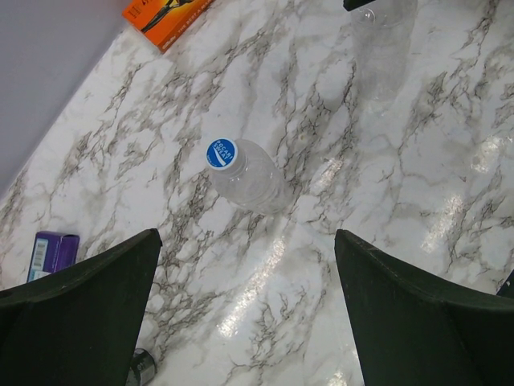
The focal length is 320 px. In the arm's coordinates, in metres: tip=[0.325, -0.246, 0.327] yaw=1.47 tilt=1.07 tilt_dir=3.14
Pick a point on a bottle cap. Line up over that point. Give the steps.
Bottle cap: at (222, 152)
Going straight down, the gripper lands at: (294, 250)
Error right in the image ≈ -0.041 m
Error up in the image ≈ 0.074 m
Image right, in the arm's axes = (cos(yaw), sin(yaw)) = (cos(1.47), sin(1.47)) = (0.101, 0.995)
Image up, in the arm's axes = (-sin(yaw), cos(yaw)) = (-0.995, 0.101)
Move = error right * image right + error up * image up = -0.041 * (0.101, 0.995) + 0.074 * (-0.995, 0.101) = (-0.078, -0.033) m
New position = tip + move = (0.325, -0.246) + (-0.078, -0.033) = (0.247, -0.279) m
Length of the move = sqrt((-0.078)^2 + (-0.033)^2) = 0.085 m
Lined up already (within 0.02 m)? 0.085 >= 0.02, so no
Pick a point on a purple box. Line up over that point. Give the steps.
Purple box: at (54, 251)
Going straight down, the gripper lands at: (294, 250)
Error right in the image ≈ -0.360 m
Error up in the image ≈ -0.001 m
Image right, in the arm's axes = (cos(yaw), sin(yaw)) = (cos(1.47), sin(1.47)) = (0.101, 0.995)
Image up, in the arm's axes = (-sin(yaw), cos(yaw)) = (-0.995, 0.101)
Move = error right * image right + error up * image up = -0.360 * (0.101, 0.995) + (-0.001) * (-0.995, 0.101) = (-0.035, -0.358) m
New position = tip + move = (0.325, -0.246) + (-0.035, -0.358) = (0.290, -0.604) m
Length of the move = sqrt((-0.035)^2 + (-0.358)^2) = 0.360 m
Lined up already (within 0.02 m)? 0.360 >= 0.02, so no
